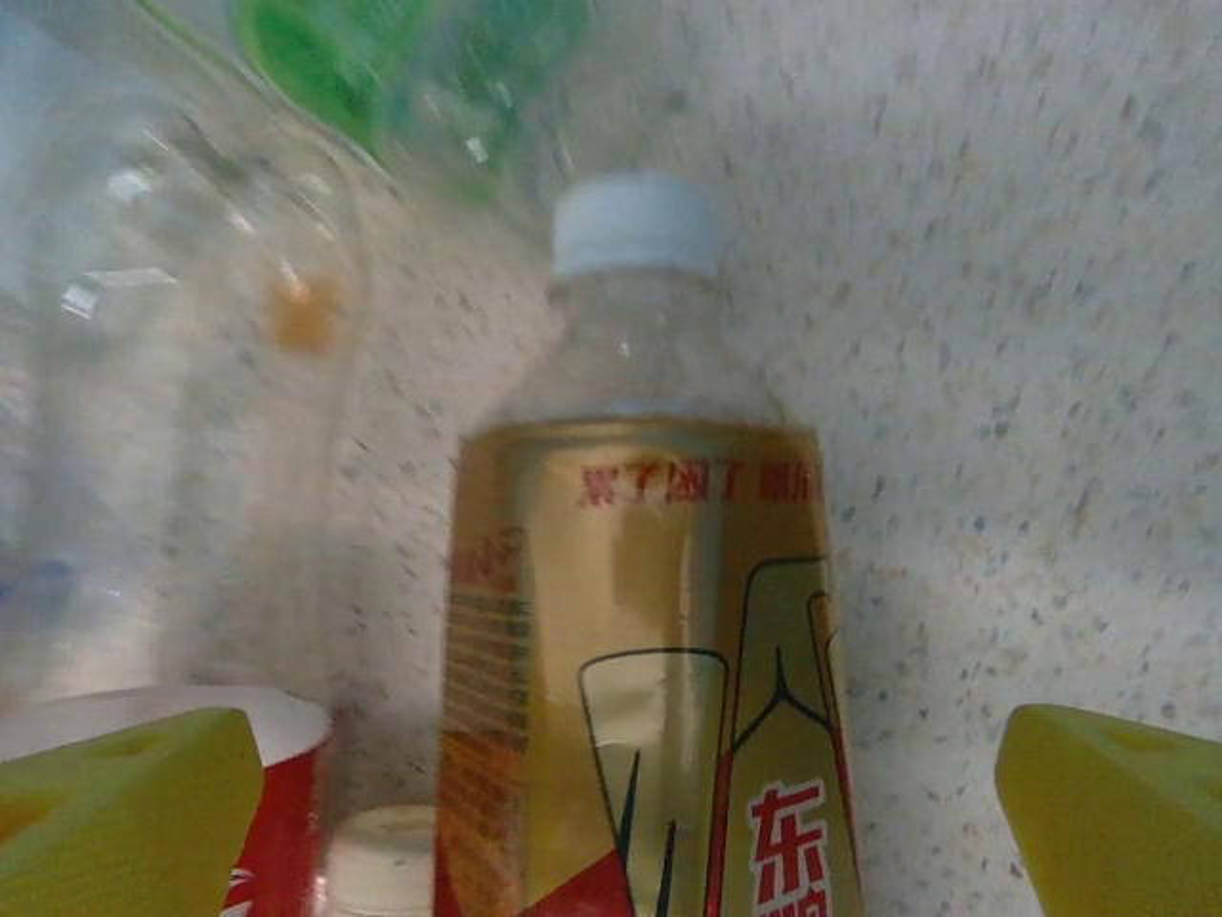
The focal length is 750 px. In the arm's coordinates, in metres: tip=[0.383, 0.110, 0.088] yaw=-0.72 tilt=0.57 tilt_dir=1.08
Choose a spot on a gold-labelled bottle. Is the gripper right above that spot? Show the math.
Gold-labelled bottle: pixel (650, 631)
Spot straight below the gripper: (631, 731)
Offset right in the picture: about 0.003 m
Offset up in the picture: about 0.013 m
Picture right, in the arm's axes = (cos(yaw), sin(yaw)) = (cos(-0.72), sin(-0.72)) = (0.752, -0.659)
Picture up, in the arm's axes = (-sin(yaw), cos(yaw)) = (0.659, 0.752)
Move = offset right * picture right + offset up * picture up = 0.003 * (0.752, -0.659) + 0.013 * (0.659, 0.752) = (0.011, 0.008) m
Goal = tip + move = (0.383, 0.110) + (0.011, 0.008) = (0.394, 0.118) m
Length of the move = sqrt(0.011^2 + 0.008^2) = 0.014 m
Lined up (within 0.02 m)? 0.014 < 0.02, so yes
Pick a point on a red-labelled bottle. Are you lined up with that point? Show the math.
Red-labelled bottle: pixel (287, 822)
Spot straight below the gripper: (631, 731)
Offset right in the picture: about -0.072 m
Offset up in the picture: about -0.029 m
Picture right, in the arm's axes = (cos(yaw), sin(yaw)) = (cos(-0.72), sin(-0.72)) = (0.752, -0.659)
Picture up, in the arm's axes = (-sin(yaw), cos(yaw)) = (0.659, 0.752)
Move = offset right * picture right + offset up * picture up = -0.072 * (0.752, -0.659) + (-0.029) * (0.659, 0.752) = (-0.073, 0.026) m
Goal = tip + move = (0.383, 0.110) + (-0.073, 0.026) = (0.310, 0.136) m
Length of the move = sqrt((-0.073)^2 + 0.026^2) = 0.077 m
Lined up (within 0.02 m)? 0.077 >= 0.02, so no
